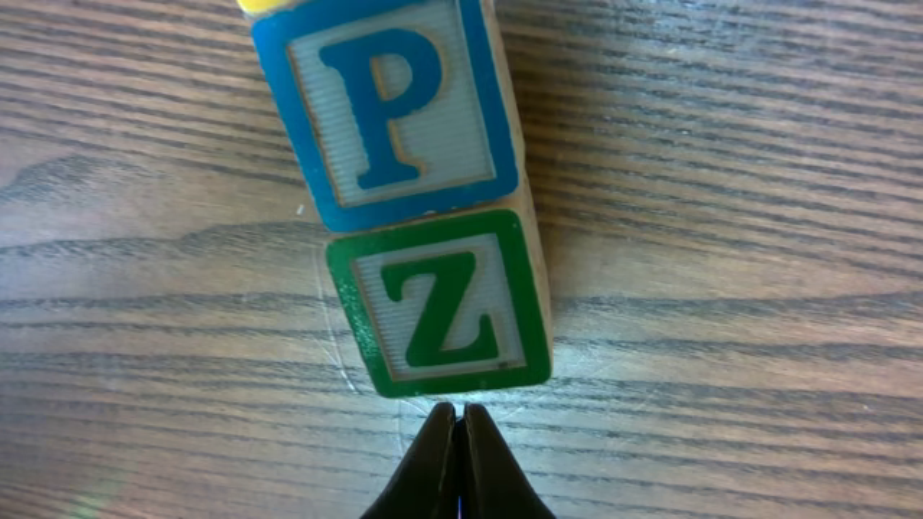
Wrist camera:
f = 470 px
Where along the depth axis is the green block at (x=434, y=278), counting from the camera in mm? 71
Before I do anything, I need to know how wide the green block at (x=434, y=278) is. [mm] 30
